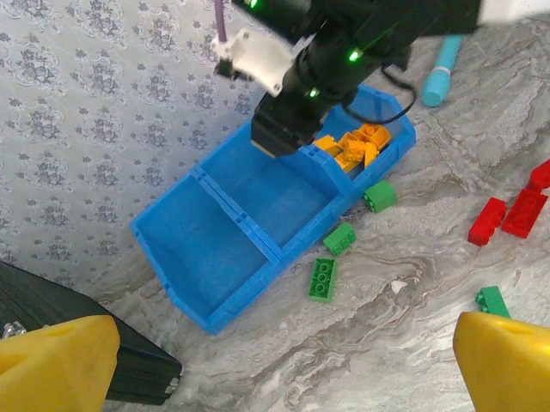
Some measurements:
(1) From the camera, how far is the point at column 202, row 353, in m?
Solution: 0.54 meters.
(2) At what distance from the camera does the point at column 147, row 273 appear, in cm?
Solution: 67 centimeters.
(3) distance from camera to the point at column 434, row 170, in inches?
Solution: 22 inches.
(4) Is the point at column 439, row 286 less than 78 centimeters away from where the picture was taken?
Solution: Yes.
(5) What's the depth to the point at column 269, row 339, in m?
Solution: 0.51 meters.
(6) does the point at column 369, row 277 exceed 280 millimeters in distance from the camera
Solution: Yes.
